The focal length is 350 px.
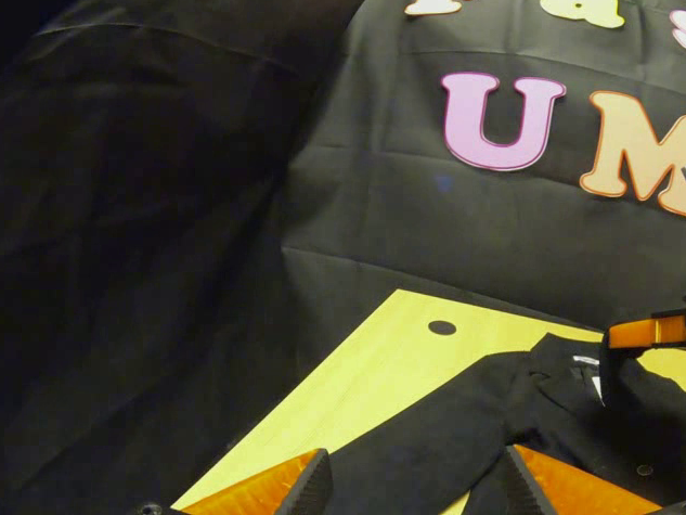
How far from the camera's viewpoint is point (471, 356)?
1.524 ft

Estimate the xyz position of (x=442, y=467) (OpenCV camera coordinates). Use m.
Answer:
(0.083, 0.221, 0.252)

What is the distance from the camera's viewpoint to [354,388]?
1.280ft

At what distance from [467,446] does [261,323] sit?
746 millimetres

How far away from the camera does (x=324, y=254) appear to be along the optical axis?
37.79 inches

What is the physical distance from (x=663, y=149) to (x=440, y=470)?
2.712ft

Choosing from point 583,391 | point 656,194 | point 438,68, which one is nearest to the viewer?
point 583,391

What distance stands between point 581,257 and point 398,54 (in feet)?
2.570

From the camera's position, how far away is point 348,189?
911mm

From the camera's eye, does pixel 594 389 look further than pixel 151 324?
No

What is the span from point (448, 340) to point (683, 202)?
65.1 cm

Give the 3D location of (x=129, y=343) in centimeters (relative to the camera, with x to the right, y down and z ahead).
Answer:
(-38.7, 14.7, 50.4)

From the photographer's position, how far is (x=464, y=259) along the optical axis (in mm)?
799

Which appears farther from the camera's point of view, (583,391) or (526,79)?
(526,79)

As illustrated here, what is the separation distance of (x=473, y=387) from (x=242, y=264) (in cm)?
63.6

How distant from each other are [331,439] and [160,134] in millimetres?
567

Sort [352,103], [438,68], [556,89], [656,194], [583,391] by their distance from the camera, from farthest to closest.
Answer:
1. [352,103]
2. [438,68]
3. [556,89]
4. [656,194]
5. [583,391]

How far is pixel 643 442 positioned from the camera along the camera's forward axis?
221mm

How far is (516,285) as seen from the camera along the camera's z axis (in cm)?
73.7

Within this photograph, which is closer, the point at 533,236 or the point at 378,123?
the point at 533,236

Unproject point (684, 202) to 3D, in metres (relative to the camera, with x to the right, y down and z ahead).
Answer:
(0.725, -0.183, 0.466)

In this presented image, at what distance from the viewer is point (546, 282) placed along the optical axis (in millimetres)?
695

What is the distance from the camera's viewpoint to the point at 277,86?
0.716 meters
